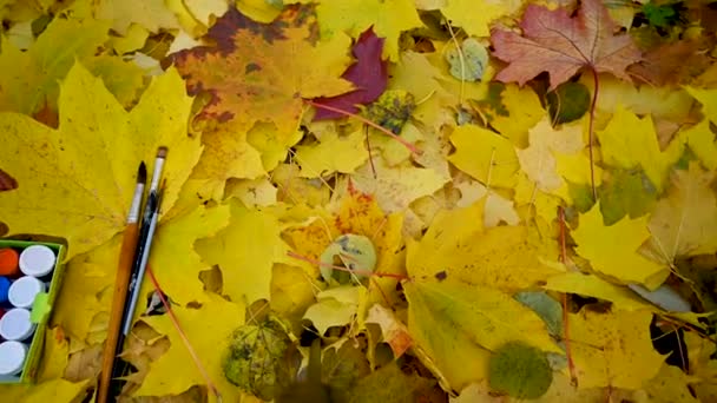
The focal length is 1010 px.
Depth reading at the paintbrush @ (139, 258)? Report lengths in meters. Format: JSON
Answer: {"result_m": 0.827}
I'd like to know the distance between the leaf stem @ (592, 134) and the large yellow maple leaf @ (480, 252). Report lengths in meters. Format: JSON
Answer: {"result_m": 0.164}
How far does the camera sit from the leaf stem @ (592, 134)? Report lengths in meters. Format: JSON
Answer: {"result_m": 0.898}
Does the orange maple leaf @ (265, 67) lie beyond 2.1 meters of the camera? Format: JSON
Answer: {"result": false}
